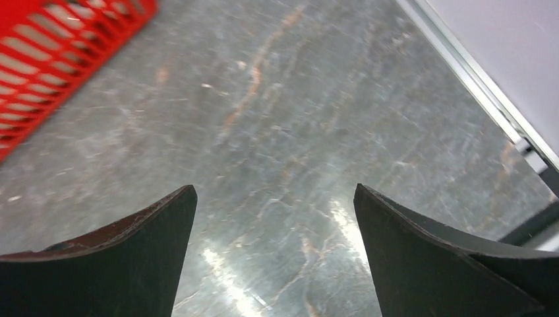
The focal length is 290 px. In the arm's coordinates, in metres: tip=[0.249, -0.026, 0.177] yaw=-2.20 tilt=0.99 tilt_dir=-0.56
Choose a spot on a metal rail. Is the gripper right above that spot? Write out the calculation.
Metal rail: pixel (488, 92)
Where the gripper would land: (291, 190)
Offset right in the picture ~ 0.215 m
Offset up in the picture ~ 0.104 m
Picture right, in the arm's axes = (cos(yaw), sin(yaw)) = (cos(-2.20), sin(-2.20)) = (-0.589, -0.808)
Picture up, in the arm's axes = (-sin(yaw), cos(yaw)) = (0.808, -0.589)
Move = offset right * picture right + offset up * picture up = 0.215 * (-0.589, -0.808) + 0.104 * (0.808, -0.589) = (-0.043, -0.235) m
Goal = tip + move = (0.249, -0.026) + (-0.043, -0.235) = (0.206, -0.261) m
Length of the move = sqrt((-0.043)**2 + (-0.235)**2) = 0.239 m
Lined up (within 0.02 m)? 0.239 >= 0.02, so no
